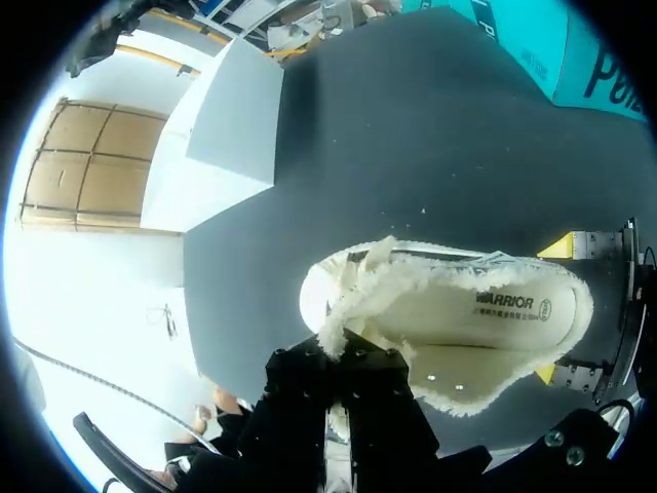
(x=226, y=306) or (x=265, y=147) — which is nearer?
(x=265, y=147)

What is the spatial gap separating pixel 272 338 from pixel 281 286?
81 mm

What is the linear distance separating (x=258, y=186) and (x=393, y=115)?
20.4cm

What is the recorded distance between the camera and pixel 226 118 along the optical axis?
218 mm

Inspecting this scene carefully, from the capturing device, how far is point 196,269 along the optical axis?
429 mm

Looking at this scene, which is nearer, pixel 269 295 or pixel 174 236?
pixel 269 295

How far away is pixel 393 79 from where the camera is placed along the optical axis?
0.664 feet

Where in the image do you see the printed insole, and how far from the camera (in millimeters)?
[493, 307], 132 millimeters

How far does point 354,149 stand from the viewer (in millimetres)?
229

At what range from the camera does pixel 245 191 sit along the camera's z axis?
0.297 m

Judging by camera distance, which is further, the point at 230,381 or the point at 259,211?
the point at 230,381

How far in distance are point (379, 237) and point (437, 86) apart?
19.5cm

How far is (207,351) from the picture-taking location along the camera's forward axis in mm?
408

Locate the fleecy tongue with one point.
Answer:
(354, 292)

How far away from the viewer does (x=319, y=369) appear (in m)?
0.075

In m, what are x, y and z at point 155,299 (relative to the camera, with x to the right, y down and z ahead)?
(-1.064, 0.273, 0.939)

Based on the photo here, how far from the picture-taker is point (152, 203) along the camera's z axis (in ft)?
0.864

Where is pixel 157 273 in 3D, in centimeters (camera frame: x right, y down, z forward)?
(-105.9, 12.2, 97.2)

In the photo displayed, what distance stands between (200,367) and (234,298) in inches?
12.47
